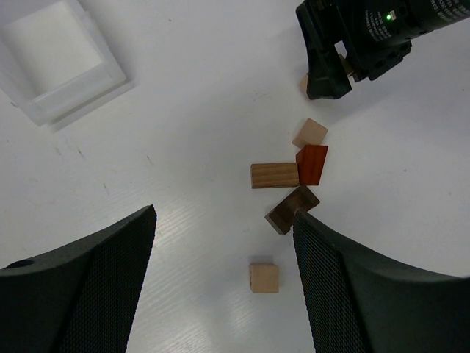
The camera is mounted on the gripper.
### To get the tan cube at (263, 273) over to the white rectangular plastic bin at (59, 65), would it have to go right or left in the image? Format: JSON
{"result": "left"}

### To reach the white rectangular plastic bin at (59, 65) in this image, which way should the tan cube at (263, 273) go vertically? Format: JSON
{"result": "up"}

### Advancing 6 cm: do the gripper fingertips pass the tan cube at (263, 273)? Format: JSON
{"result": true}

